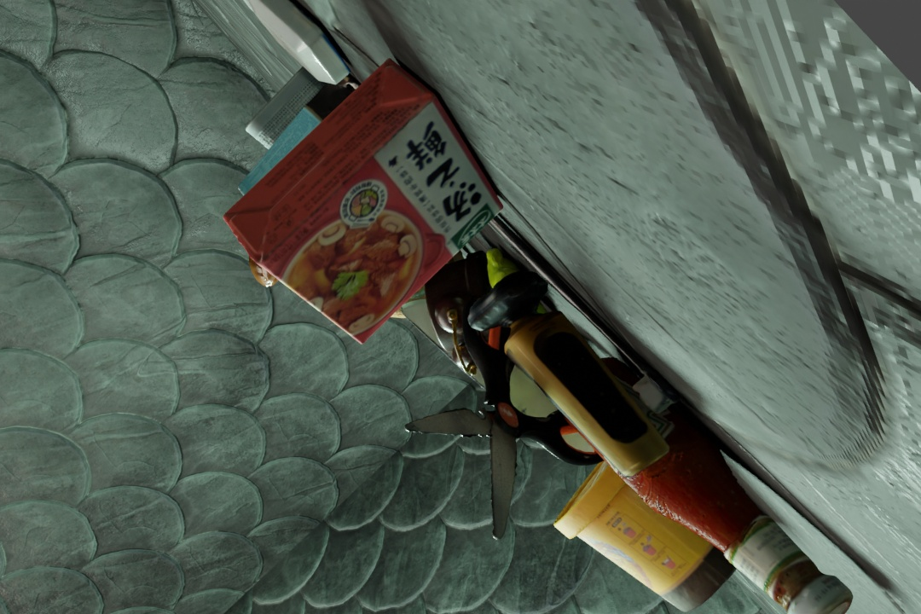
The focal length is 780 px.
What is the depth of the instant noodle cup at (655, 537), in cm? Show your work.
Edges: (576, 491), (712, 595)
Actual span ≈ 13.2 cm
Span in pixels = √((712 − 576)² + (595 − 491)²) = 171 px
Depth = focal length × actual span / span in pixels = 780 × 13.2 / 171 = 60.2 cm
